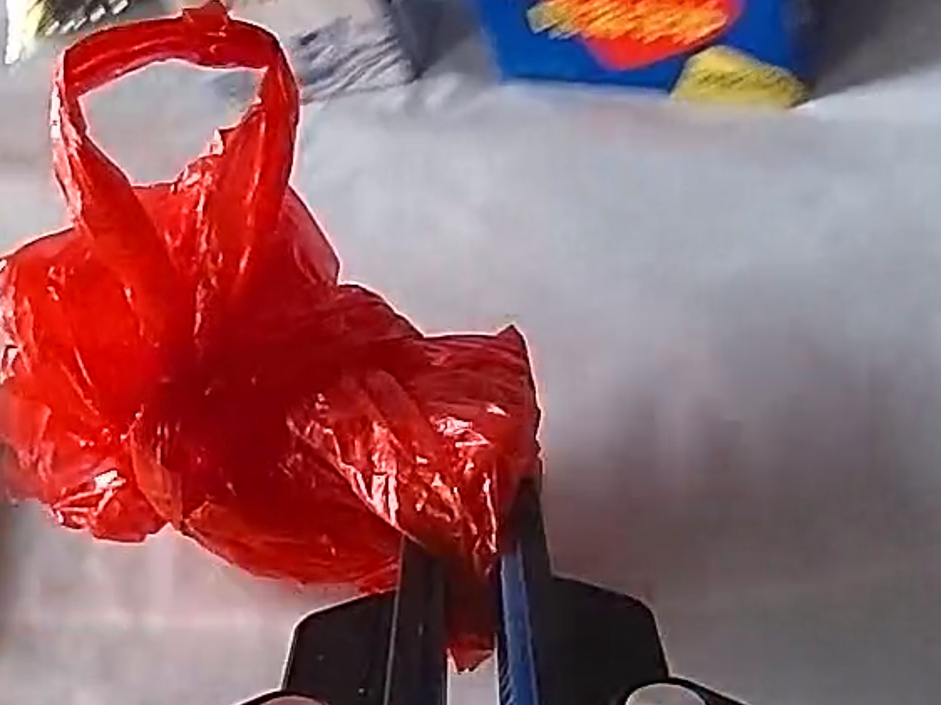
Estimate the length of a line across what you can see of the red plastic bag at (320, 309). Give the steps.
Actual size: about 6.7 cm
Endpoints: (31, 241), (528, 358)
Apparent size = sqrt((528 - 31)^2 + (358 - 241)^2) = 511 px
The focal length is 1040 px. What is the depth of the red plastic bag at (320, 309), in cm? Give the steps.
Distance = focal length * actual size / apparent size = 1040 * 6.7 / 511 = 13.6 cm
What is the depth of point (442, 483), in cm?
11.2
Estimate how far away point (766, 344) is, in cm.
16.9
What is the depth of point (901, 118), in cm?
19.2
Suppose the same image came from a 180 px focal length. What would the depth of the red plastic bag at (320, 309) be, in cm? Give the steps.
Distance = focal length * actual size / apparent size = 180 * 6.7 / 511 = 2.4 cm
